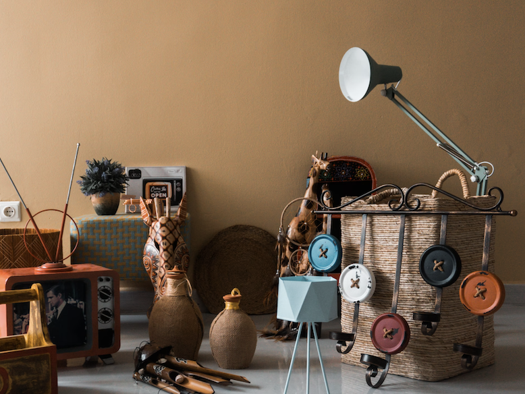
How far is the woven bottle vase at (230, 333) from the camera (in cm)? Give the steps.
Edge pixels: (234, 288), (234, 369)
Physical size ≈ 24.7 cm
Size in pixels = 369 − 288 = 81 px
Focal length ≈ 520 px
Depth = focal length × physical size / size in pixels = 520 × 24.7 / 81 = 158.6 cm
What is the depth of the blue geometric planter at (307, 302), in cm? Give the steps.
Edge pixels: (277, 299), (337, 299)
Physical size ≈ 14.8 cm
Size in pixels = 337 − 277 = 60 px
Depth = focal length × physical size / size in pixels = 520 × 14.8 / 60 = 128.3 cm
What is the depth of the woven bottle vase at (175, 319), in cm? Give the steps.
Edge pixels: (187, 278), (170, 353)
Physical size ≈ 24.0 cm
Size in pixels = √((187 − 170)² + (353 − 278)²) = 77 px
Depth = focal length × physical size / size in pixels = 520 × 24.0 / 77 = 162.1 cm
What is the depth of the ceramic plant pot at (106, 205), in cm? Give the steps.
Edge pixels: (90, 196), (120, 196)
Physical size ≈ 12.8 cm
Size in pixels = 120 − 90 = 30 px
Depth = focal length × physical size / size in pixels = 520 × 12.8 / 30 = 221.9 cm
